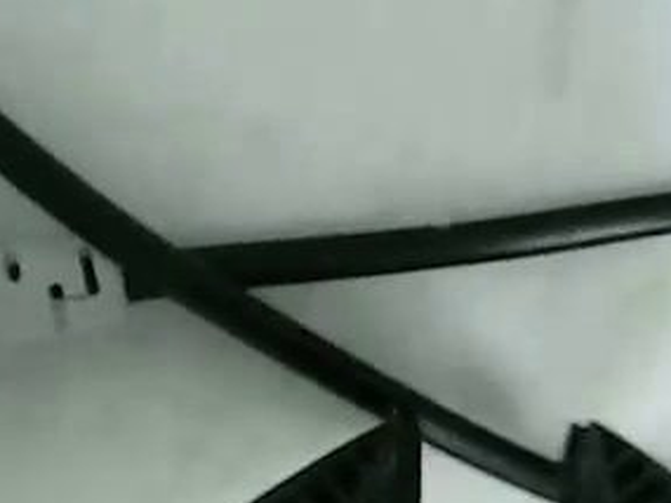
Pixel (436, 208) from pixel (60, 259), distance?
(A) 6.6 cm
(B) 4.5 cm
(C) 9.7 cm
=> (B)
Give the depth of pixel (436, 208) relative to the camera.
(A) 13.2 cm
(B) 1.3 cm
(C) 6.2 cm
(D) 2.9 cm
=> (A)
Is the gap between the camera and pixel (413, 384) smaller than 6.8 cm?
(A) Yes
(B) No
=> (B)
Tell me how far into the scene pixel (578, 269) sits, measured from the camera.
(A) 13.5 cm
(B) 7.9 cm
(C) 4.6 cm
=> (A)
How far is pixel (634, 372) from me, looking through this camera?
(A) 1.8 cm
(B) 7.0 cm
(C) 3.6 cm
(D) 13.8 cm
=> (D)
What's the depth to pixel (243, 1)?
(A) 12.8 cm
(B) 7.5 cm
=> (A)
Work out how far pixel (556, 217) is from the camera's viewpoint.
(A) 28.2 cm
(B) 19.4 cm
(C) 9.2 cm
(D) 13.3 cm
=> (D)
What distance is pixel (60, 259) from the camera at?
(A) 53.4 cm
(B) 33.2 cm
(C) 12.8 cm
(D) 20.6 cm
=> (C)
